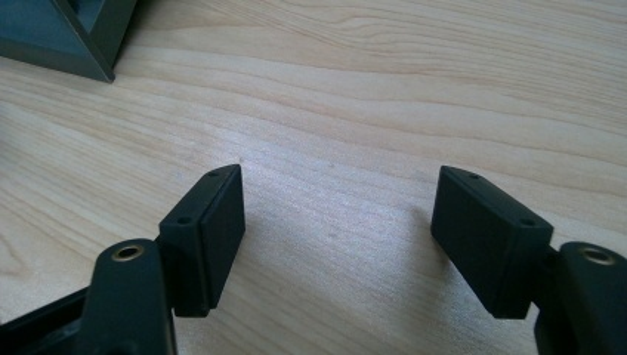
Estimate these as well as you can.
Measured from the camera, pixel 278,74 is 0.142 meters away.
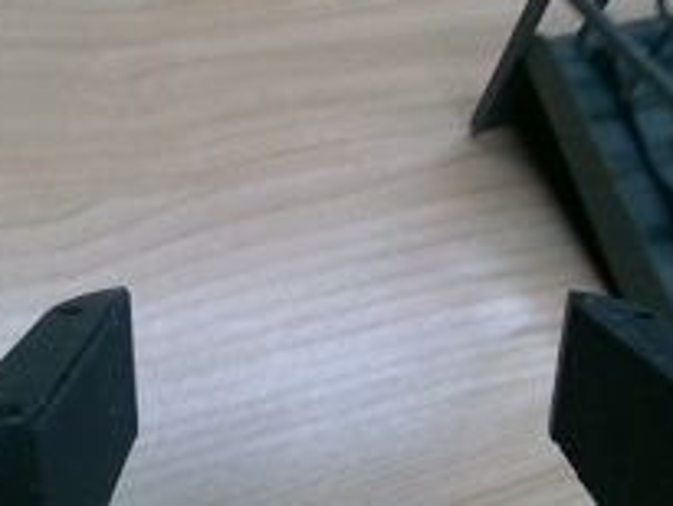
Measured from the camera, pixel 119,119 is 0.212 meters away.
